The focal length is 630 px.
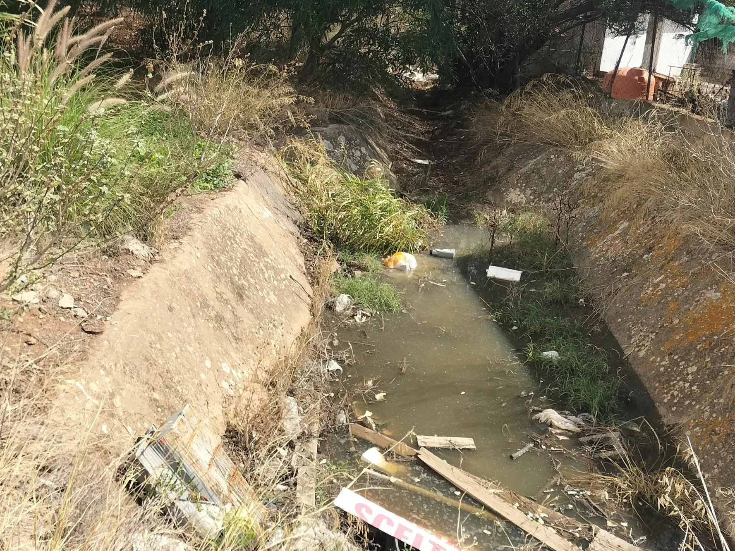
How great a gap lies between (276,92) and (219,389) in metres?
3.98

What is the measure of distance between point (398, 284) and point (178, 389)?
333 cm

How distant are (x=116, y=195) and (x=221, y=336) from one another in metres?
1.09

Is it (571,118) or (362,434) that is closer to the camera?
(362,434)

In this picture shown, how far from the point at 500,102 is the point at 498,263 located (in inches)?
185

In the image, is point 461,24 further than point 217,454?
Yes

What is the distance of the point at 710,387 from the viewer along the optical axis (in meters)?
4.26

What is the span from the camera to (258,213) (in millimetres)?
5813

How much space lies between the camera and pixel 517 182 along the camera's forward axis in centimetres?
845

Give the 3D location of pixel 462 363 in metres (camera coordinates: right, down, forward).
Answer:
(0.78, 0.72, 5.22)

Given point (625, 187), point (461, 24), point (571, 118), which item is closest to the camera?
point (625, 187)

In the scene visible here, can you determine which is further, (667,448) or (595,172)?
(595,172)

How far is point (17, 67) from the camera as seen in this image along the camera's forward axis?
15.8ft

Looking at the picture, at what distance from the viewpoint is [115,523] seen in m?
2.01

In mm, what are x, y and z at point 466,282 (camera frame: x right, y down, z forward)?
(1048, 74, 6691)

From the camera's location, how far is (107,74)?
7.37 meters

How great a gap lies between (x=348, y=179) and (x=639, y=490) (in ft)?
15.0

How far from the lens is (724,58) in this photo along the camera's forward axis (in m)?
8.15

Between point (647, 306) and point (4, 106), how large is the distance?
4935 millimetres

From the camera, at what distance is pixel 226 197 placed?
546cm

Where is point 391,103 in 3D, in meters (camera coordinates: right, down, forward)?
(0.45, -3.22, 11.88)

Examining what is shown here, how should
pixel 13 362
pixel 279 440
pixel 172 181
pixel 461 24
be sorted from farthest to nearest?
pixel 461 24
pixel 172 181
pixel 279 440
pixel 13 362

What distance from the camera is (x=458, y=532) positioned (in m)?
3.36
